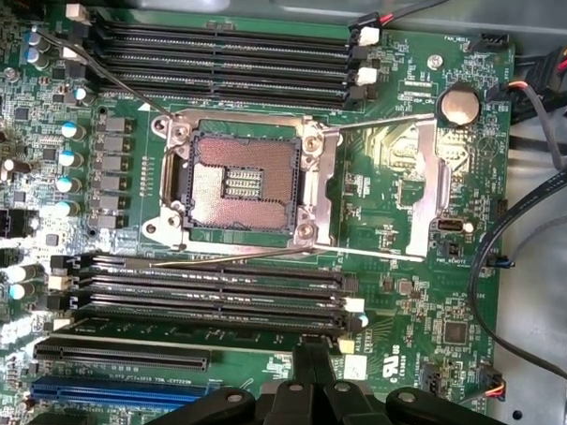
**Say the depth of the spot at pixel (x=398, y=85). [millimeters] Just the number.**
203

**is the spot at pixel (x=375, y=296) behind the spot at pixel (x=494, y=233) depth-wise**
Yes

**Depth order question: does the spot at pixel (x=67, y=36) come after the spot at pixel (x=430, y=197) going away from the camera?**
Yes

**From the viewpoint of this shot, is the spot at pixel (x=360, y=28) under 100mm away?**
No

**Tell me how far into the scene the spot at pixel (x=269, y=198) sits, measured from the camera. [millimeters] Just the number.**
198

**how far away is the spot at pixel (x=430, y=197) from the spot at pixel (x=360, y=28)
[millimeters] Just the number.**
102

